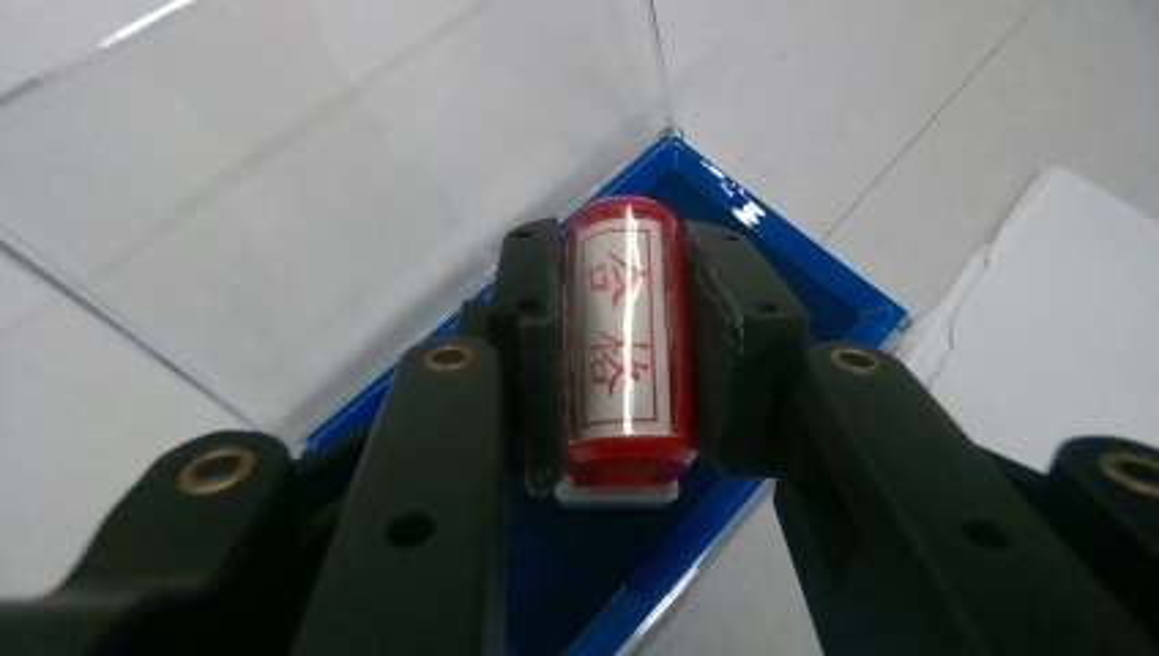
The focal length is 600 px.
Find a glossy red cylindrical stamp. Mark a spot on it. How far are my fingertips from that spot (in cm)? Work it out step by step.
Where the fingertips would meet: pixel (605, 302), depth: about 10.8 cm
Glossy red cylindrical stamp: pixel (624, 340), depth: about 9.9 cm
Forward = object depth - fingertip depth = 9.9 - 10.8 = -0.9 cm
Right of the fingertips: about 0.3 cm
Down from the fingertips: about 0.7 cm
Distance = sqrt(forward^2 + right^2 + down^2) = sqrt((-0.9)^2 + 0.3^2 + 0.7^2) = 1.2 cm
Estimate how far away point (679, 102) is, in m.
0.200
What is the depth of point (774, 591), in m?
0.142
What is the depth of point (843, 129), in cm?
19.6
